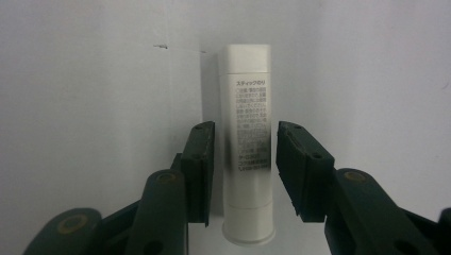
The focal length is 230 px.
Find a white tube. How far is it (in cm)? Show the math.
Position in the image: (245, 58)
Opposite edges: (222, 145), (271, 144)
Span in the image = √((271 − 222)² + (145 − 144)²) = 49 px
True span ≈ 1.8 cm
Distance = focal length × true span ÷ span in the image = 230 × 1.8 ÷ 49 = 8.4 cm
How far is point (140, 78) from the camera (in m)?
0.10
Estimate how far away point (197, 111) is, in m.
0.11
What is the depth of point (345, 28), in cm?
12.1
